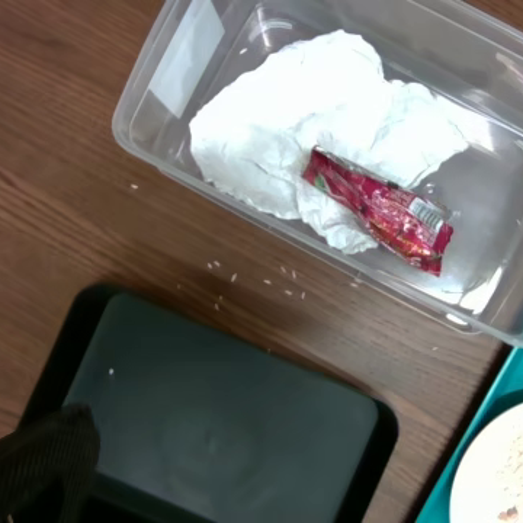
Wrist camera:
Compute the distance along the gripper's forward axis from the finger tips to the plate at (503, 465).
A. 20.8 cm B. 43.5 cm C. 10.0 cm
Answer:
A. 20.8 cm
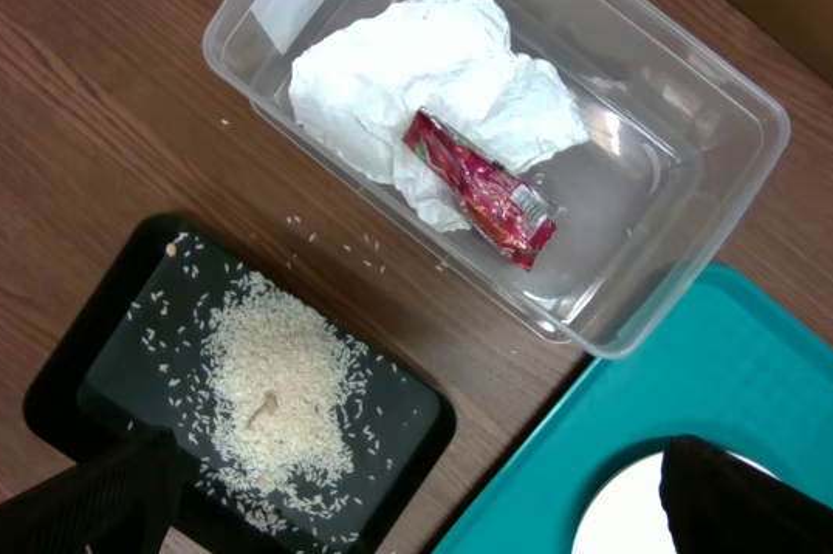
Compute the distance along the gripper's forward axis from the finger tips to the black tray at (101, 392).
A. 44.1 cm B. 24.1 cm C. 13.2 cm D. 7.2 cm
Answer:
B. 24.1 cm
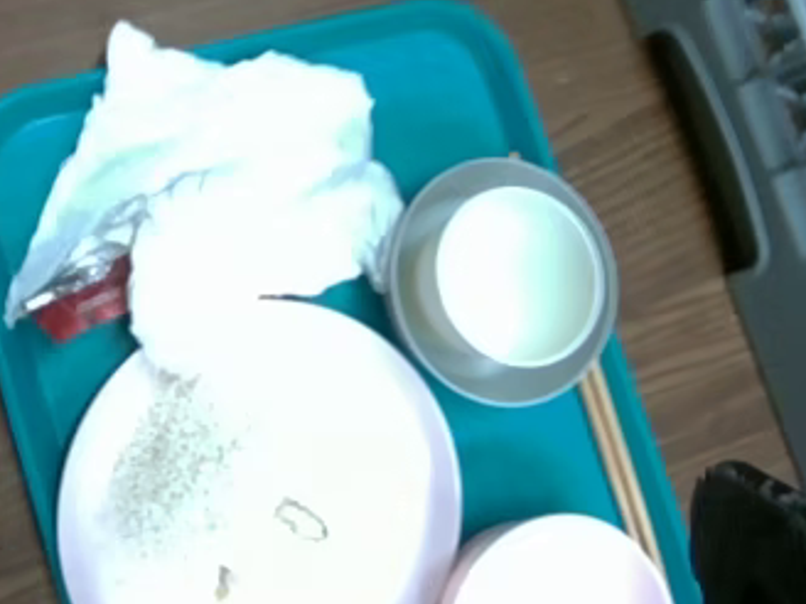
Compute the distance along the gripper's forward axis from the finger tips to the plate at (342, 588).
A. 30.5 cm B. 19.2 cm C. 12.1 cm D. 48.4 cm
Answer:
B. 19.2 cm
